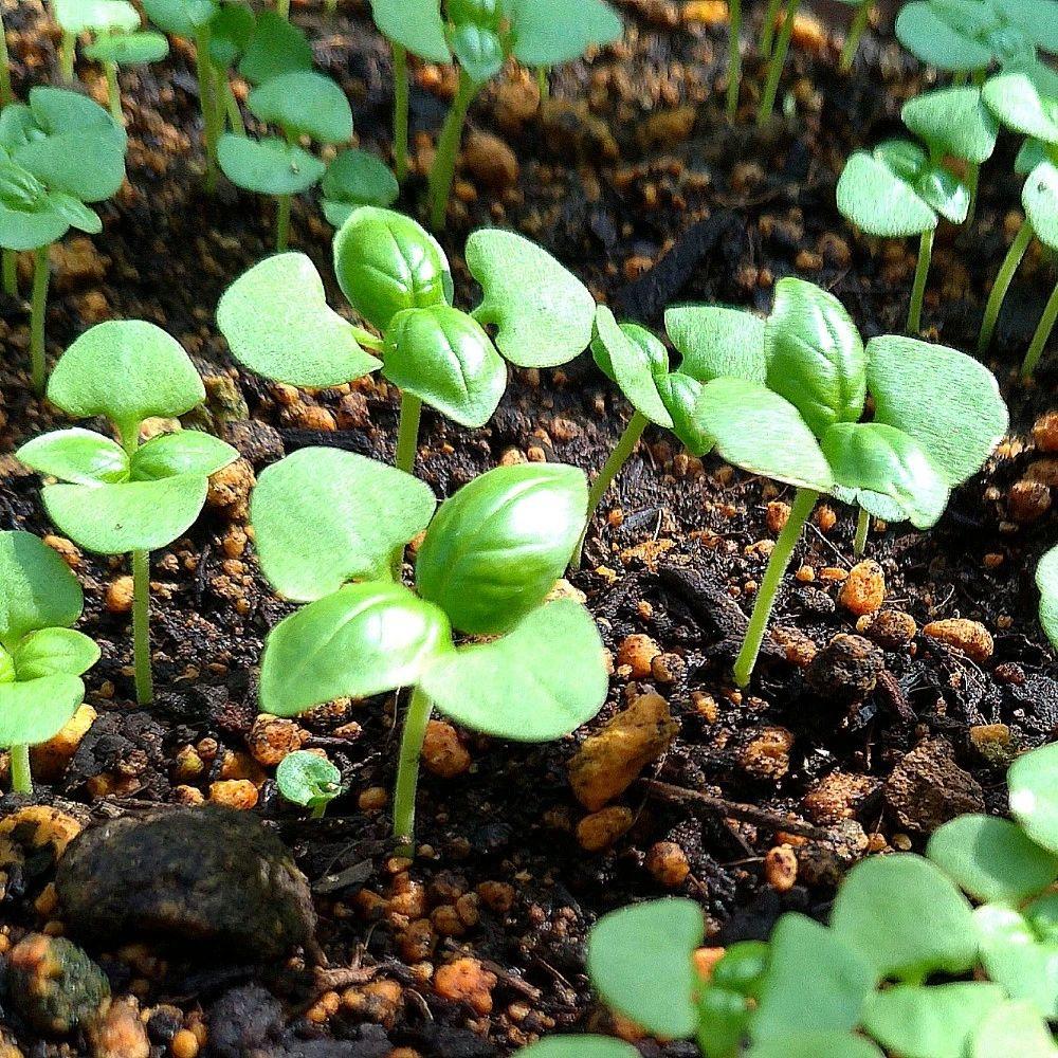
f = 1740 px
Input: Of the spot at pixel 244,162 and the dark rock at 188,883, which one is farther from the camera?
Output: The spot at pixel 244,162
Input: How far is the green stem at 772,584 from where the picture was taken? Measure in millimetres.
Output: 128 millimetres
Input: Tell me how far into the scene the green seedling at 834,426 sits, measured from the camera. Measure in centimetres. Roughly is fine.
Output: 12 centimetres
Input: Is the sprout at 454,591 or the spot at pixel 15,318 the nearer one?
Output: The sprout at 454,591
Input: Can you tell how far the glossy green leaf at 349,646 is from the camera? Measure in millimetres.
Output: 100 millimetres
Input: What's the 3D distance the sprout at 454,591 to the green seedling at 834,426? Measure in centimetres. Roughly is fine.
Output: 3 centimetres
